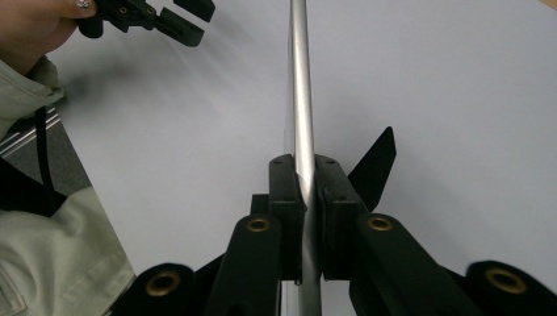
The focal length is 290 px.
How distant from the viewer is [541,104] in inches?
10.60

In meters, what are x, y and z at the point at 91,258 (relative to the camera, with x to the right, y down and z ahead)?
(-0.201, 0.109, 0.306)

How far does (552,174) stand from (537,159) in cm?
1.6

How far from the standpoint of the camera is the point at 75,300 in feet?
0.888

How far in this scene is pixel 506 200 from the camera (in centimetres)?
24.8

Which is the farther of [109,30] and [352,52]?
[109,30]

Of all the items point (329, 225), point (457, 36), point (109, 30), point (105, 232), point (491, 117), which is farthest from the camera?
point (109, 30)

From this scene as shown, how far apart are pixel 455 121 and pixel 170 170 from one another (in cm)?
29.8

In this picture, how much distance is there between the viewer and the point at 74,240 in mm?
313

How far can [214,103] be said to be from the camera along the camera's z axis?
33.0 centimetres

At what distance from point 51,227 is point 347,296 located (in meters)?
0.334

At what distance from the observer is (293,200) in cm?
7.8

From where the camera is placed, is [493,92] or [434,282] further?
[493,92]

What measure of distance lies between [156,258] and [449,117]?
32.2 centimetres

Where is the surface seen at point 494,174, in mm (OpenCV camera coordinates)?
(196, 15, 256)

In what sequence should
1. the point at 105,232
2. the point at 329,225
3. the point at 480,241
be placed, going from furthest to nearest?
the point at 105,232
the point at 480,241
the point at 329,225

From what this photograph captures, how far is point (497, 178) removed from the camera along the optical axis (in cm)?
25.5

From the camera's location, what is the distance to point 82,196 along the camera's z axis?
0.394 meters

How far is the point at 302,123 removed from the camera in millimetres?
100

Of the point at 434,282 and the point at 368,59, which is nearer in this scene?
the point at 434,282

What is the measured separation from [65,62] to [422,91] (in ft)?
1.504

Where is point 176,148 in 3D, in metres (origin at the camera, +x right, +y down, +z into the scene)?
(-0.114, -0.011, 0.320)

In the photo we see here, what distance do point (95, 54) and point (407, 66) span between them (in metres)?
0.399
